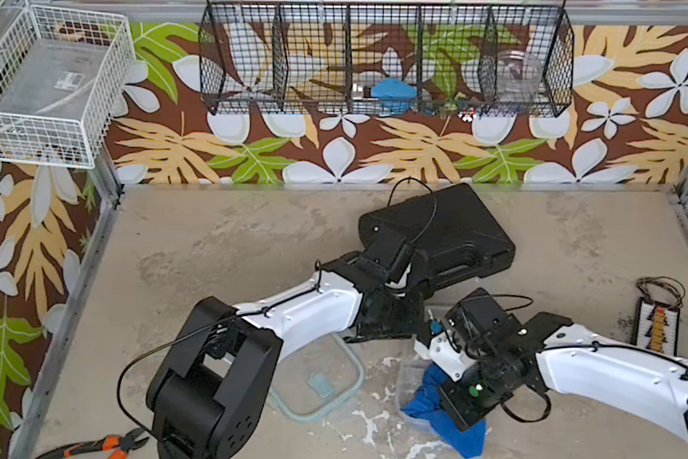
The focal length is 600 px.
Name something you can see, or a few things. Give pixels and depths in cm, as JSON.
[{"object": "white wire basket", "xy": [49, 84], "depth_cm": 87.0}, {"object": "blue item in basket", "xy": [394, 95], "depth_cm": 95.6}, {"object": "black plastic tool case", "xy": [433, 238], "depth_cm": 106.1}]
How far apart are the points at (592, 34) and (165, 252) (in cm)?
84.6
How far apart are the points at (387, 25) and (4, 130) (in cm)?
56.6
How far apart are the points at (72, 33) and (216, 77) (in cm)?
22.7
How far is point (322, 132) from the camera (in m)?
1.162
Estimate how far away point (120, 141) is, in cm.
118.1
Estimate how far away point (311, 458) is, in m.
0.895
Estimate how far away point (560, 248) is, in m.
1.136
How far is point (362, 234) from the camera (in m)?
1.118
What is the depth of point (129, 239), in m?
1.160
